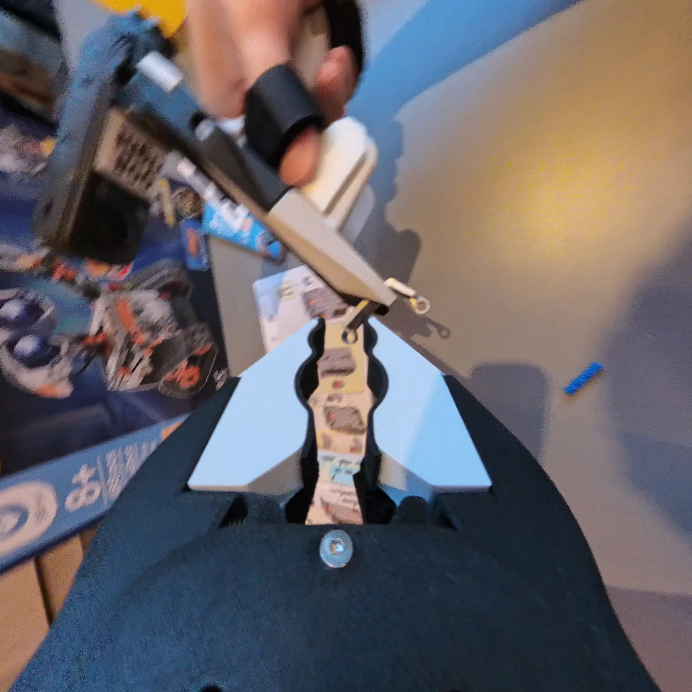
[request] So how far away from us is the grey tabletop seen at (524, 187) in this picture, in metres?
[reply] 0.181 m.
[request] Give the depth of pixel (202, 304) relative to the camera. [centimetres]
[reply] 33.4 cm.
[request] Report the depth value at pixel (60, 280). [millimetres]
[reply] 228 mm.
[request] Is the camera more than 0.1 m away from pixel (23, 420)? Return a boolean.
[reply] True
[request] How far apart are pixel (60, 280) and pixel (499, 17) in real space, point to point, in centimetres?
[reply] 35.3 cm.
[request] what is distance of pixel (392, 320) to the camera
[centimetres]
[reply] 23.9 cm.
